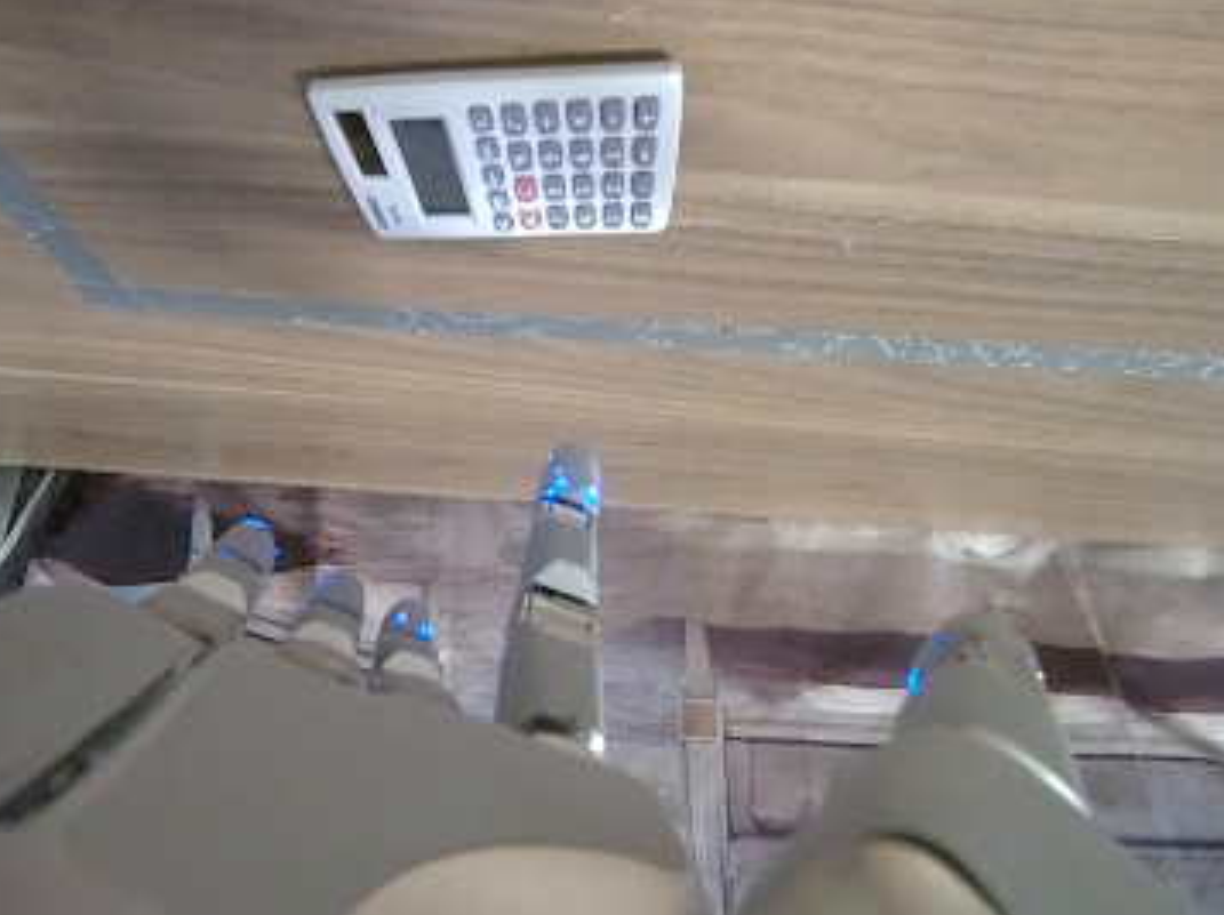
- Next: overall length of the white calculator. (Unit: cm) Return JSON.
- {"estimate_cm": 8.4}
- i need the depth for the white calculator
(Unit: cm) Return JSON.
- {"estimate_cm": 18.6}
